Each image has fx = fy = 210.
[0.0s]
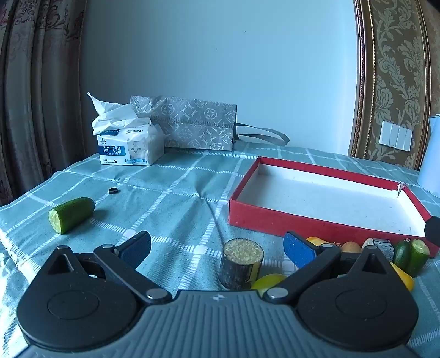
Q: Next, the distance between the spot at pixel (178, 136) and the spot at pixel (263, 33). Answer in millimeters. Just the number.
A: 523
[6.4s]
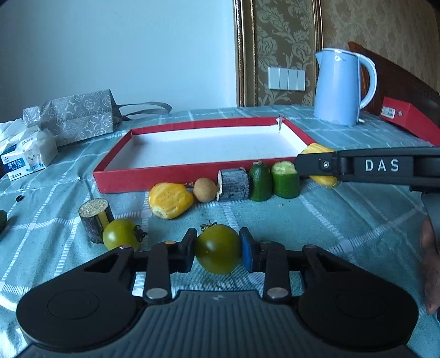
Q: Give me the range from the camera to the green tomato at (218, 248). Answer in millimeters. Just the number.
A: 124
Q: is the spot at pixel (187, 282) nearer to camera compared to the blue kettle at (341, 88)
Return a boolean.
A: True
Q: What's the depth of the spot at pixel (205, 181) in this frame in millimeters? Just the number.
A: 224
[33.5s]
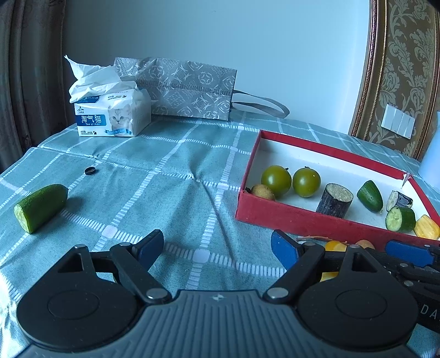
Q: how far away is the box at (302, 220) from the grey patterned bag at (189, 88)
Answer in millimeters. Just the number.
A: 364
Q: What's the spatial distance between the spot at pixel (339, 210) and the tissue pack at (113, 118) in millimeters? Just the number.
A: 354
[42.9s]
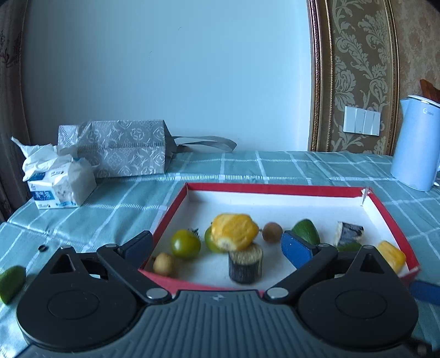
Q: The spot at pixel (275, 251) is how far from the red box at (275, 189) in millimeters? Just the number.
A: 110
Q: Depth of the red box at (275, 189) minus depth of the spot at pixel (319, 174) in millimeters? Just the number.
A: -108
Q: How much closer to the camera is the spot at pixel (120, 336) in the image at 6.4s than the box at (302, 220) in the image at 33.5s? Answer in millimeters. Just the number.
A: 131
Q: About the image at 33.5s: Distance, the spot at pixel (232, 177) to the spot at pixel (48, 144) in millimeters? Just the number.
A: 347
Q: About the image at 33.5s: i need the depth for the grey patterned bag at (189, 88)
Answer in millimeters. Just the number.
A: 408
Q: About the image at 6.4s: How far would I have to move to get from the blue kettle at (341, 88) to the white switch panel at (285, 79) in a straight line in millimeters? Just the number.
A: 292
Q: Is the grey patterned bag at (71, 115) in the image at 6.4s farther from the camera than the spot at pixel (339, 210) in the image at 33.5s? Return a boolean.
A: True
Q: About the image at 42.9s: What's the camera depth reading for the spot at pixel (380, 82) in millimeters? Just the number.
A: 497
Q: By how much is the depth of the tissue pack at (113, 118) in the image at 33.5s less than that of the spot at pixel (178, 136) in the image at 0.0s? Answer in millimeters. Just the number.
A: 185
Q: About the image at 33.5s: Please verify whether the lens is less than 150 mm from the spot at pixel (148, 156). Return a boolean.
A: False
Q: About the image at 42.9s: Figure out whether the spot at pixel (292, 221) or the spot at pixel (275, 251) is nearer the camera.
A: spot at pixel (275, 251)
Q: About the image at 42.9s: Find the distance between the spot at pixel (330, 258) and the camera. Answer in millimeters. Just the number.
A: 79
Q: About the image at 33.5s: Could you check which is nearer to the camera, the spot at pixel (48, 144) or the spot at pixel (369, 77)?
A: spot at pixel (48, 144)
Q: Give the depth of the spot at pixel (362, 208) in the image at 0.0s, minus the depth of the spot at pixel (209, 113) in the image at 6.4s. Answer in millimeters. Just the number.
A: -322
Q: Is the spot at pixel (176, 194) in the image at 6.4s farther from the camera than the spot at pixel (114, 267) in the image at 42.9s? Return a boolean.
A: True
